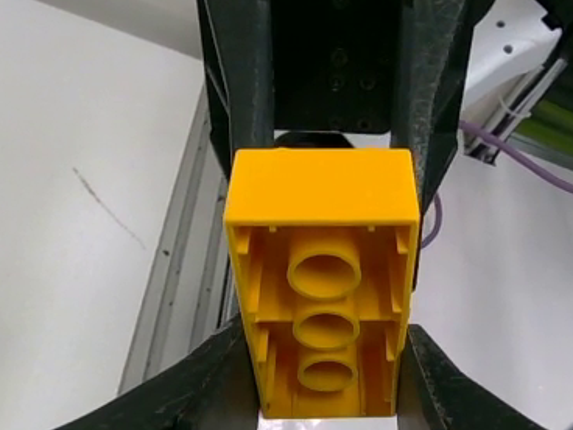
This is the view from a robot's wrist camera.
what depth is the yellow brick at (324, 278) at
I need it in inches.
=> 4.4
Tell me how far into the scene point (536, 223) sits, measured from the camera. I need it in inches.
=> 29.3
Depth comparison between point (539, 122) and point (198, 130): which is farther?
=> point (539, 122)
